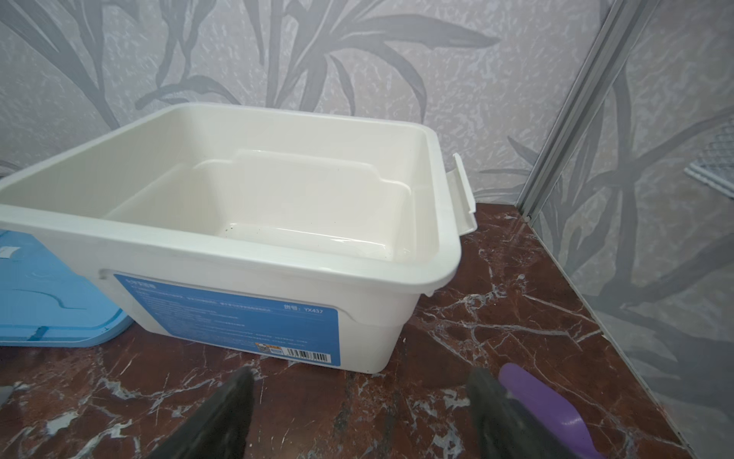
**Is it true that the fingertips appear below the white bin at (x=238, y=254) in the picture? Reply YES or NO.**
YES.

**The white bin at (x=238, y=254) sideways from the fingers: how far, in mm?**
Maybe 65mm to the left.

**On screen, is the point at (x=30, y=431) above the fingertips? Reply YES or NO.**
NO.

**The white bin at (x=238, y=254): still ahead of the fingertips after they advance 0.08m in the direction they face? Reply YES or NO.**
NO

